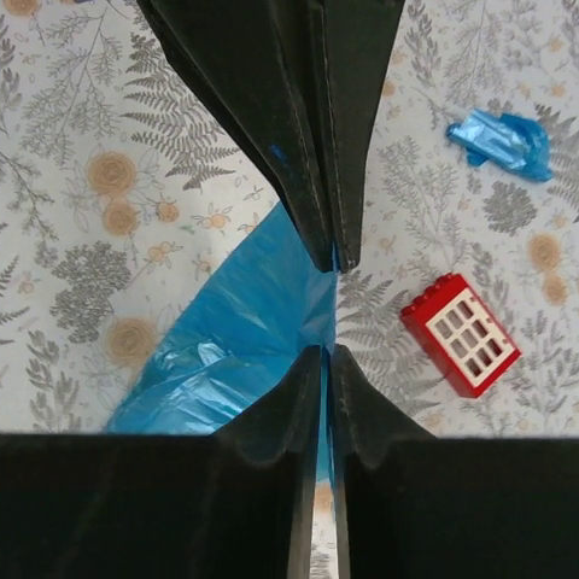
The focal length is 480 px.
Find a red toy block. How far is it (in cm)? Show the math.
Pixel: (451, 322)
Endpoints: (426, 291), (496, 379)
Size in the image = √((496 − 426)² + (379 − 291)²) = 112 px
True size ≈ 10.1 cm
Depth = focal length × true size ÷ size in the image = 480 × 10.1 ÷ 112 = 43.3 cm
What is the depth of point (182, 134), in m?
0.43
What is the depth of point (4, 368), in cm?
36.7
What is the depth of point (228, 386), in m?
0.40
